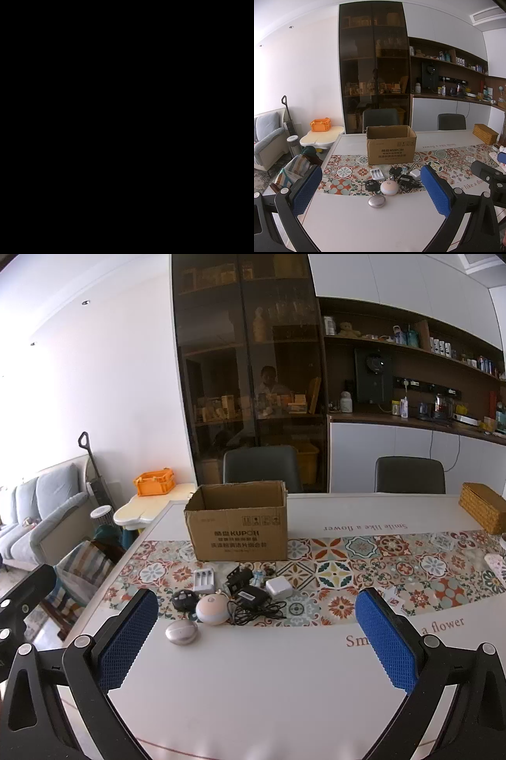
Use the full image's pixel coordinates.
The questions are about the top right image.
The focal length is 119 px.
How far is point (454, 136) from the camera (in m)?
0.806
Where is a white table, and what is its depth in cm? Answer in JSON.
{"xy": [353, 223], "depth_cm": 30.0}
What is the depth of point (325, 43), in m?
1.381
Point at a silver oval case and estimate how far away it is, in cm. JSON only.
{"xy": [377, 201], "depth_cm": 35.7}
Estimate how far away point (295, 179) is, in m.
0.437
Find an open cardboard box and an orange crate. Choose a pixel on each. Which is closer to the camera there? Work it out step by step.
Open cardboard box: at (391, 147), depth ~ 52.9 cm
Orange crate: at (320, 124), depth ~ 162.7 cm
Depths: 52.9 < 162.7
Closer to the camera: open cardboard box
